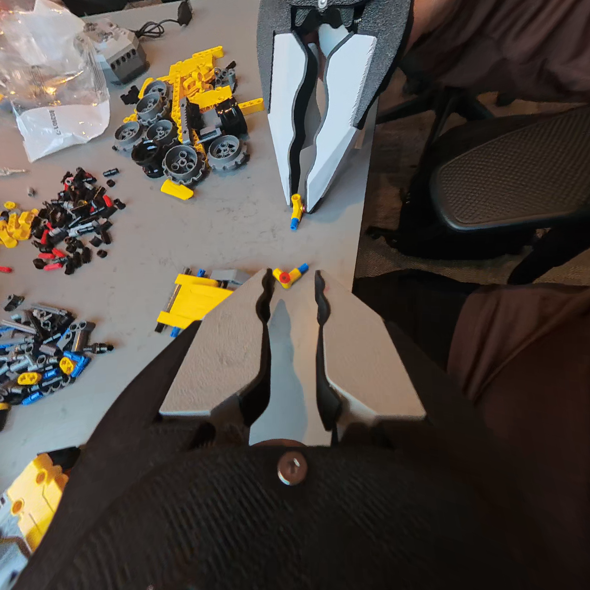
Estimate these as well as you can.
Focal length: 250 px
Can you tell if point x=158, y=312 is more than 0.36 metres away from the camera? no
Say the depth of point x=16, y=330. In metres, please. 0.207 metres
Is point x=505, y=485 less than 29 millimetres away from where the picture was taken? no
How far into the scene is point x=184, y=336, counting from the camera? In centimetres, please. 8.7 centimetres
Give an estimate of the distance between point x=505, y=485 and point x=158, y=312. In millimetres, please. 212 millimetres
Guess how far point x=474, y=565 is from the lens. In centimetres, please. 3.9 centimetres
